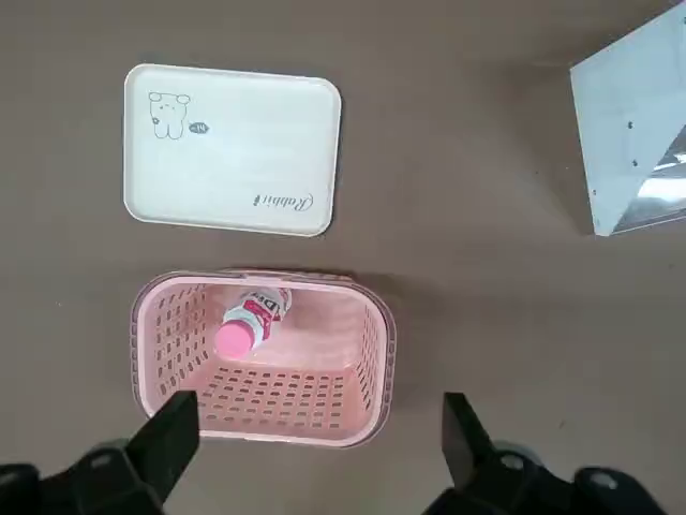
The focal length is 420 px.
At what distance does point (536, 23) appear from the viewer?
0.563 meters

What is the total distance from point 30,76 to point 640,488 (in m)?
0.786

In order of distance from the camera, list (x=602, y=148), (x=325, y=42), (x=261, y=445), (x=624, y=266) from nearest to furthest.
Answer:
(x=602, y=148) < (x=325, y=42) < (x=624, y=266) < (x=261, y=445)

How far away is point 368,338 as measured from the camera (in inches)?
22.33

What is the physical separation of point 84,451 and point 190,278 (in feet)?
1.499

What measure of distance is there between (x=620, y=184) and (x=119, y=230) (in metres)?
0.692

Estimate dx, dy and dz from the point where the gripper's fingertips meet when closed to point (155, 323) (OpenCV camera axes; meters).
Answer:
(-0.216, 0.021, 0.336)

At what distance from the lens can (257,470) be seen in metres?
0.683

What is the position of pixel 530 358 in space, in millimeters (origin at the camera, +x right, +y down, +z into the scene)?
(286, 147, 639)

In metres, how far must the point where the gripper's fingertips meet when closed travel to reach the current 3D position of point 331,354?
0.498

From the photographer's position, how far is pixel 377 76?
58.0cm

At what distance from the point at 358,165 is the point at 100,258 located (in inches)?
16.43

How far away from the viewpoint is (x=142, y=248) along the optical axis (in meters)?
0.629

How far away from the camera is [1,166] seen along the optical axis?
0.614 m

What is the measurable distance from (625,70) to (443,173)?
0.238 m

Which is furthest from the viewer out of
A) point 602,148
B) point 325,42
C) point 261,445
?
point 261,445

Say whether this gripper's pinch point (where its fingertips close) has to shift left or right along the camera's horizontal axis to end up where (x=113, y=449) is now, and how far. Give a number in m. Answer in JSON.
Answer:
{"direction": "left", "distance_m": 0.050}

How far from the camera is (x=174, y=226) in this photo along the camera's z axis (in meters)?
0.622

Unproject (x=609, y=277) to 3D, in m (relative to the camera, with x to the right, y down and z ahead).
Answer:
(0.394, 0.021, 0.615)

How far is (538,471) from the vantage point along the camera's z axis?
0.094 meters

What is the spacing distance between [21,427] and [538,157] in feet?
3.013

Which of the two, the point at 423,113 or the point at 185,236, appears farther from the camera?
the point at 185,236

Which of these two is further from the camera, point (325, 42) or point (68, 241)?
point (68, 241)

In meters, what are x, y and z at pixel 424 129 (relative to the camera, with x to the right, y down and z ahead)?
(0.114, -0.190, 0.590)

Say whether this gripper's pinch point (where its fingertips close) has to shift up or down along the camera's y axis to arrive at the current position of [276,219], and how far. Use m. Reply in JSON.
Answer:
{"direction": "up", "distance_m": 0.116}

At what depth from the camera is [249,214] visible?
615mm

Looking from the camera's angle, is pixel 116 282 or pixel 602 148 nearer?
pixel 602 148
